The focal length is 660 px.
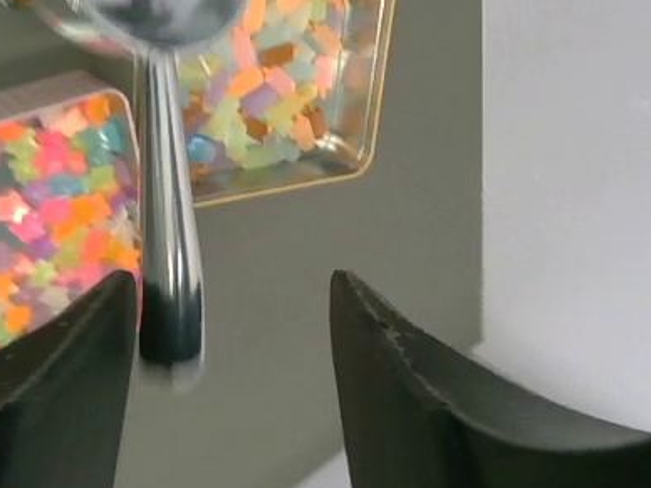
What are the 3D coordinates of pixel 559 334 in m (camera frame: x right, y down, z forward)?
(0.264, 0.102, 0.791)

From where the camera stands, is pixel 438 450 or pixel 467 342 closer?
pixel 438 450

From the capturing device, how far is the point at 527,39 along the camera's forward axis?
62.7cm

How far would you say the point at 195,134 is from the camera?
462 millimetres

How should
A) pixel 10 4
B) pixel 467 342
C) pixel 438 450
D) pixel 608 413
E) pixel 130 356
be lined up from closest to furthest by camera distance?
pixel 438 450 → pixel 130 356 → pixel 10 4 → pixel 608 413 → pixel 467 342

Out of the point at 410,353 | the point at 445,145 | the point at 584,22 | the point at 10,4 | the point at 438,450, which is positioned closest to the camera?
the point at 438,450

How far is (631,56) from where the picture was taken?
56.4cm

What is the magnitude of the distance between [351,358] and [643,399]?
717mm

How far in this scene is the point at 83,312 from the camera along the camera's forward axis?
0.356ft

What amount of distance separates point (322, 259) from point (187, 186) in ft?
1.627

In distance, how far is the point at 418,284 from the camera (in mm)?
744

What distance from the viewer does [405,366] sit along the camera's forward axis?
0.093m

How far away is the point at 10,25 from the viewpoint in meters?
0.361

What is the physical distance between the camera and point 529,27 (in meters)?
0.621

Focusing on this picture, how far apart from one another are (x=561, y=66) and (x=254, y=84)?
0.302m

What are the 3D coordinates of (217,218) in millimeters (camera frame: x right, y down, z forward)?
(-87, -20, 521)

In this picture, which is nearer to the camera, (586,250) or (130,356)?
(130,356)

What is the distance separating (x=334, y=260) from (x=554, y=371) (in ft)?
1.152

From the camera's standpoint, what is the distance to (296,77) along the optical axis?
0.507 meters

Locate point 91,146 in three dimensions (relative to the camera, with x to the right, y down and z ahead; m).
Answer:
(-0.151, -0.063, 0.409)

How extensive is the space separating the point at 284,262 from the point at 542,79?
0.990 ft

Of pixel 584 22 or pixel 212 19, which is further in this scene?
pixel 584 22
